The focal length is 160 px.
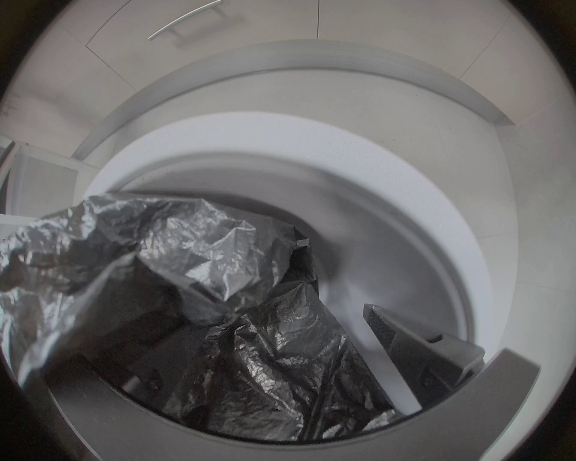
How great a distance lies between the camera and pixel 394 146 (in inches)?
9.73

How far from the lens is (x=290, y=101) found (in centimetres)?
26.7
